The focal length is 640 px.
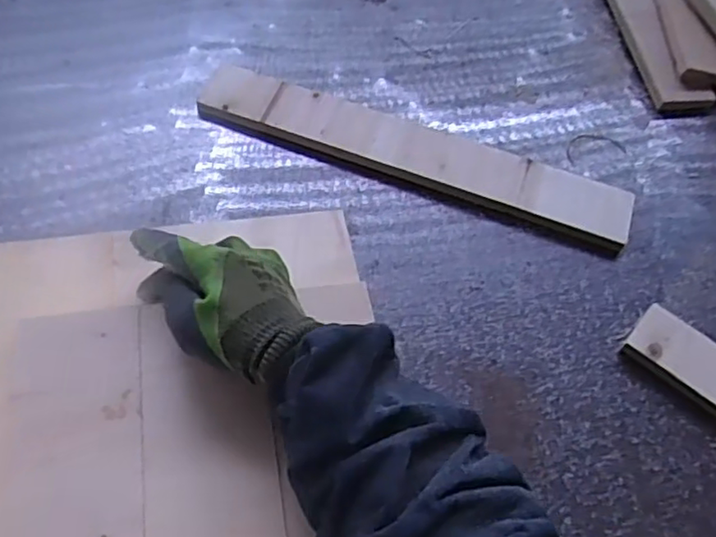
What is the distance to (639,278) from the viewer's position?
0.606m

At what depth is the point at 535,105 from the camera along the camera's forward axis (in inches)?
28.74

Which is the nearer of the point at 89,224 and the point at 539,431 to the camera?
the point at 539,431

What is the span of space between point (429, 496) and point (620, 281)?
0.354 m

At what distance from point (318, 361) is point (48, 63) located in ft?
1.688

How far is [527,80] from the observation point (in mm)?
751

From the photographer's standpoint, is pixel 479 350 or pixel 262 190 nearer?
pixel 479 350

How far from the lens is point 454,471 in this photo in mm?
342

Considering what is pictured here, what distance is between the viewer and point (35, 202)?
0.577 metres

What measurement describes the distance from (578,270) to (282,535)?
1.189ft

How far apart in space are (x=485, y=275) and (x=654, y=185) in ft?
0.781

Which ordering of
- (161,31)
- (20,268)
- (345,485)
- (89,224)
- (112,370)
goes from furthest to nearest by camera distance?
(161,31) → (89,224) → (20,268) → (112,370) → (345,485)

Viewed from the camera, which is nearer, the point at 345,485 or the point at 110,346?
the point at 345,485

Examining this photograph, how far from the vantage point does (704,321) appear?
58.8 cm

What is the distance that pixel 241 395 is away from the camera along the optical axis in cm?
45.3

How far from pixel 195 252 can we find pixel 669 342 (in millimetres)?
396

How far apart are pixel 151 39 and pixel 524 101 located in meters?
0.425

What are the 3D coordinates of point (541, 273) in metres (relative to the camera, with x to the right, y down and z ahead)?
(0.167, 0.004, 0.593)

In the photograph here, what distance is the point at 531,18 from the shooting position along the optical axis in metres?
0.820

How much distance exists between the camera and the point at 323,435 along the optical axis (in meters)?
0.359

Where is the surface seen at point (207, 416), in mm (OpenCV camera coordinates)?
(-107, 106, 446)

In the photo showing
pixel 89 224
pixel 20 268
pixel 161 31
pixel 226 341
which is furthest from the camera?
pixel 161 31

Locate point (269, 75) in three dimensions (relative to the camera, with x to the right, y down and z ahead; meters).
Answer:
(-0.097, -0.211, 0.694)
